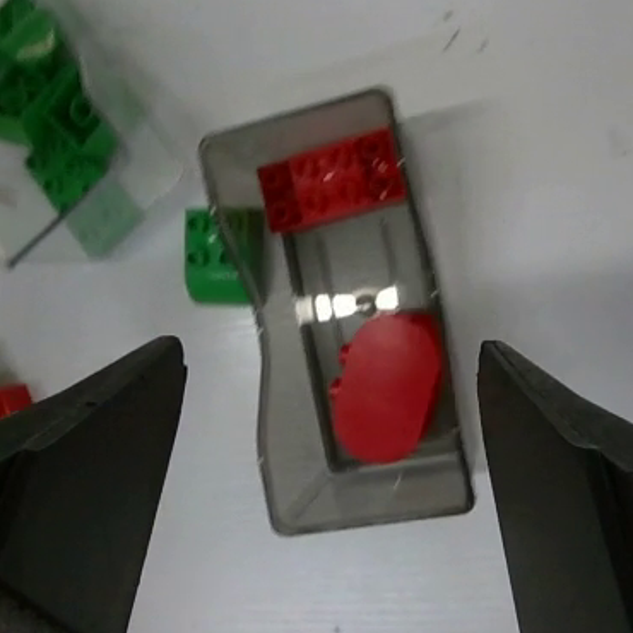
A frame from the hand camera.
If you had to point to where the green lego at <211, 269> isn't, would you point left or right of centre?
=> Right
Is it wrong to say that the green lego at <211, 269> sits right of the red lego at <348, 178> from the camera's point of view?
=> Yes
